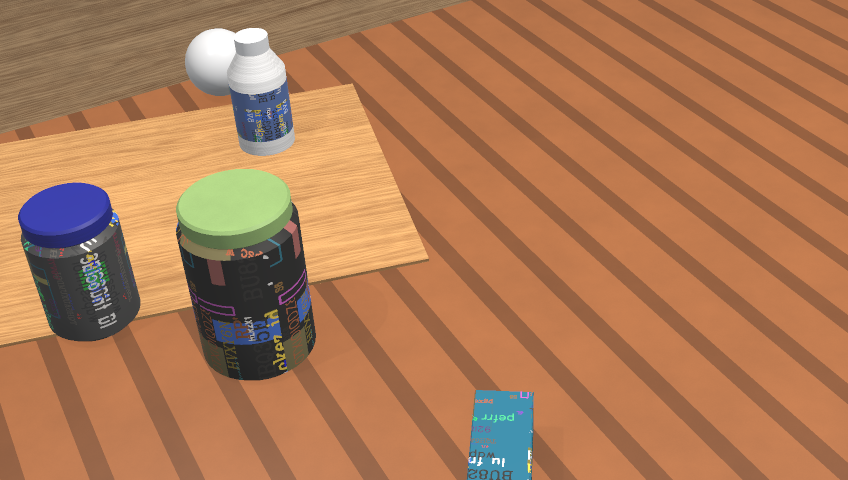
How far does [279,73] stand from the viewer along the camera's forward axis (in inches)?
39.54

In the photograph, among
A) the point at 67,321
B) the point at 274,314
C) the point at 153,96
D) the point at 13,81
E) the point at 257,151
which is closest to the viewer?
the point at 274,314

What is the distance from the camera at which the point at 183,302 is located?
2.873 feet

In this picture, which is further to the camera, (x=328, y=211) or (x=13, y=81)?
(x=13, y=81)

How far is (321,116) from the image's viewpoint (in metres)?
1.092

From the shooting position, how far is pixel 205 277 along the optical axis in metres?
0.747

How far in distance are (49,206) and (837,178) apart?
2.131ft

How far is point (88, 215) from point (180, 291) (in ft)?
0.389

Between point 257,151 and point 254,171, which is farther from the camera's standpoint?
point 257,151

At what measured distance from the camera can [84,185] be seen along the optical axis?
0.825 metres

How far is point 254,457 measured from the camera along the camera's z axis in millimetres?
747

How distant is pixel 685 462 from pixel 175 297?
0.409m

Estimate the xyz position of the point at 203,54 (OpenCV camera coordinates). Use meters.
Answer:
(-0.214, -0.180, 1.089)

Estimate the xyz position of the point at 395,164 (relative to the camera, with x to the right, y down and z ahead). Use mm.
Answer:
(-26, -69, 1023)

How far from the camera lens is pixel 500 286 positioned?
876mm

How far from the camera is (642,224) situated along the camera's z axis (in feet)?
3.055

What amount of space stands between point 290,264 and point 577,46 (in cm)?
54.3
